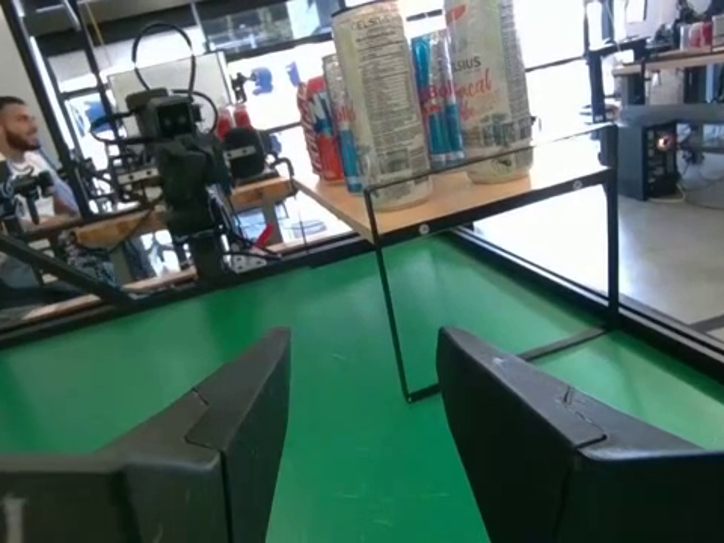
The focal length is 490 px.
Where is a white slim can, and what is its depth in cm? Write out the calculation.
Location: (367, 24)
Edges: (354, 111), (416, 99)
Apparent size = sqrt((416 - 354)^2 + (111 - 99)^2) = 63 px
True size ≈ 5.4 cm
Depth = focal length * true size / apparent size = 490 * 5.4 / 63 = 42.0 cm
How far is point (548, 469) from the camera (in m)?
0.064
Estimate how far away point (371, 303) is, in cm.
63.5
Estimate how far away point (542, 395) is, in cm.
7.2
